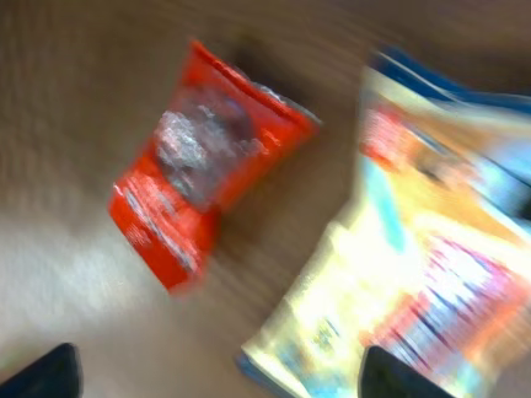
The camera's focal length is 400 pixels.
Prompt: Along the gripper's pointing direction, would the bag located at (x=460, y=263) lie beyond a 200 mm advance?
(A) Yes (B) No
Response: (B) No

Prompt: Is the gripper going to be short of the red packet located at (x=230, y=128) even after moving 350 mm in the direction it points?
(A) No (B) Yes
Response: (A) No

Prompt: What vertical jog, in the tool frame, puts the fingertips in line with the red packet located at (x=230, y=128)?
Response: up 15 mm

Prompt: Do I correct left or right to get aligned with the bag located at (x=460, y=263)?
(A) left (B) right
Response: (B) right

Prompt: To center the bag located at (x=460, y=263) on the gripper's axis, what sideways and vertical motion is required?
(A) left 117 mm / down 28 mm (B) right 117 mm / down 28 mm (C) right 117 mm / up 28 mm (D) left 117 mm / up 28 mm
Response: (B) right 117 mm / down 28 mm

